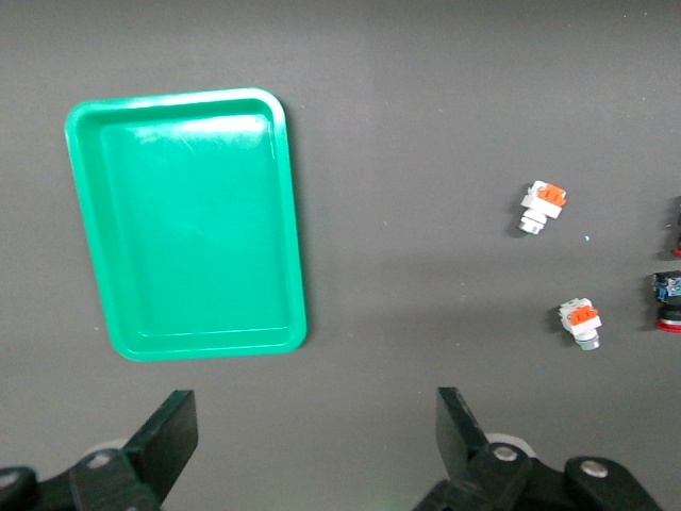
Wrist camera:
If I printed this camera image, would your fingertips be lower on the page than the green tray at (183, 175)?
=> yes
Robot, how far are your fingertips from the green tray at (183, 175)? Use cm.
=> 44.0 centimeters
